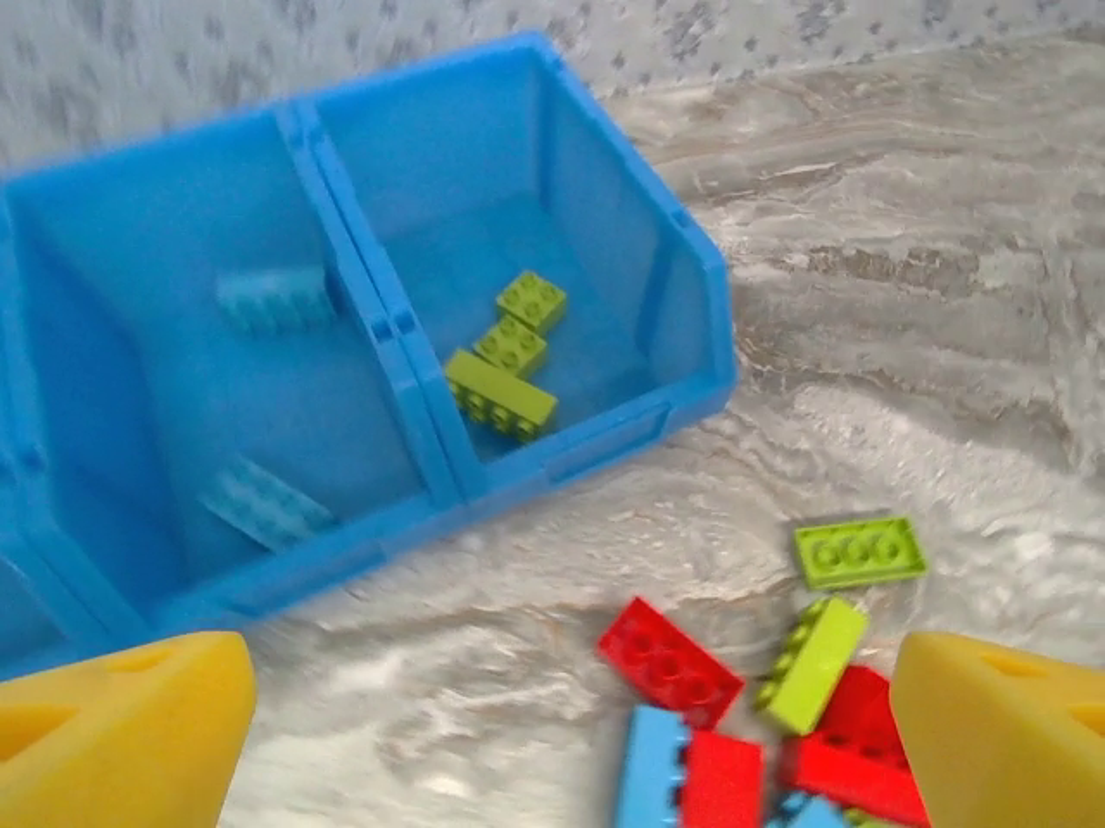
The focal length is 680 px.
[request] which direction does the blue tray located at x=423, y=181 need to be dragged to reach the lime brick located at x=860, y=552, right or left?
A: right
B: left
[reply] A
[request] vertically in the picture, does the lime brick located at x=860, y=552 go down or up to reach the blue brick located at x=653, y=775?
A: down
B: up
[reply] A
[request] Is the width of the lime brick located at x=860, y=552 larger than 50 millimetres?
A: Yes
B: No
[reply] B
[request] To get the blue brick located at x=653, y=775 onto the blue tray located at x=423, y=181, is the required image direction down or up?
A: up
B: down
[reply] A
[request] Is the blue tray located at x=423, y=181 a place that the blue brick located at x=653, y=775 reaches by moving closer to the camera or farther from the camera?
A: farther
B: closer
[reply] A
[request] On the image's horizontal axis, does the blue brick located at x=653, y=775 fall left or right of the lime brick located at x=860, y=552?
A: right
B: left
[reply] B
